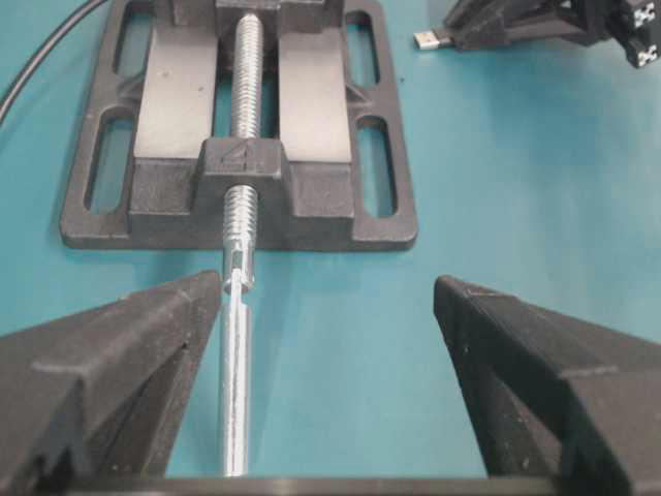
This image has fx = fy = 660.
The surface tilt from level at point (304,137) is 1 degree.
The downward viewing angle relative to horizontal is 55 degrees.
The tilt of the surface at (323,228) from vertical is 2 degrees.
